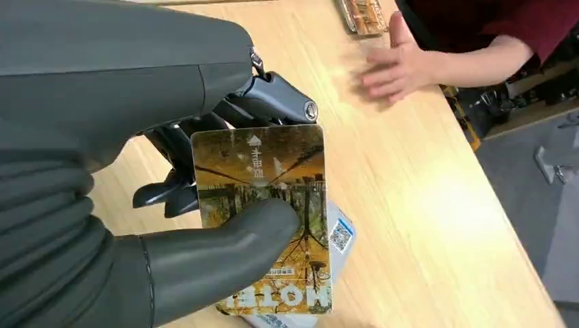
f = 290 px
**what's the real distance the surface at 397,40 to the surface at 335,177
I need it in cm. No need to be exact.**
22 cm

**Is the surface at 335,177 nearer to the camera than the surface at 455,58, or the other way round?**
the surface at 335,177

**Find the depth of the surface at 397,40. I need it in cm. No need to be exact.**
39 cm

**Given the surface at 367,99 and the surface at 521,38, return the one farther from the camera.**
the surface at 521,38

**I'm checking: the surface at 437,70 further than 67 cm from the camera?**
nope

**Find the distance between the surface at 526,14 and the camera. I need it in cm. No need to be exact.**
44 cm

